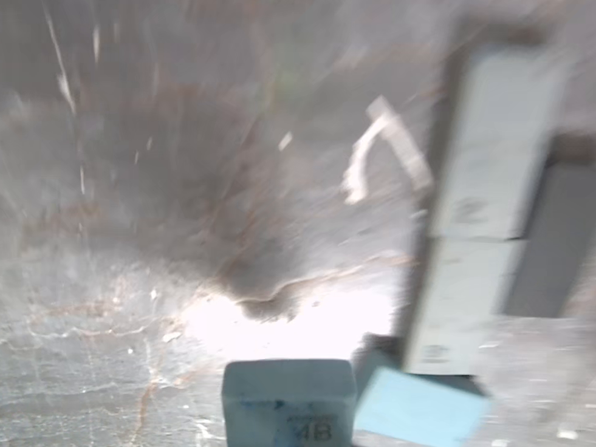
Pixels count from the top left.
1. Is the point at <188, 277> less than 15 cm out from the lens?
Yes
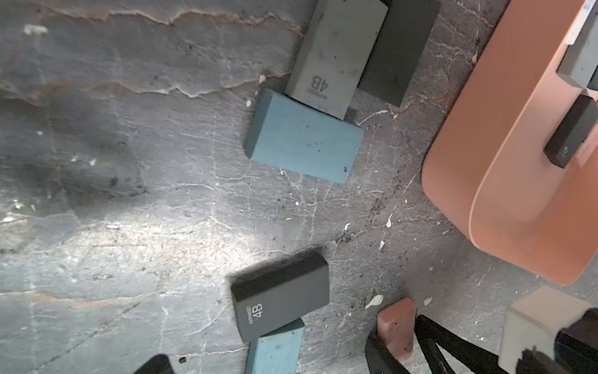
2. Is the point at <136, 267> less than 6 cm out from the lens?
No
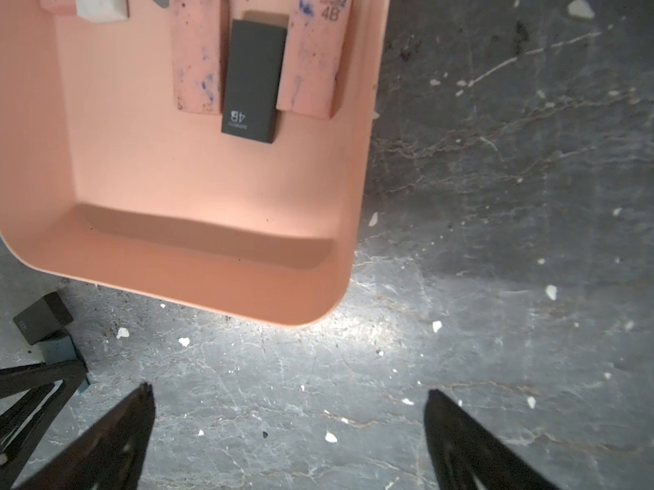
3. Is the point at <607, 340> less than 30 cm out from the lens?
Yes
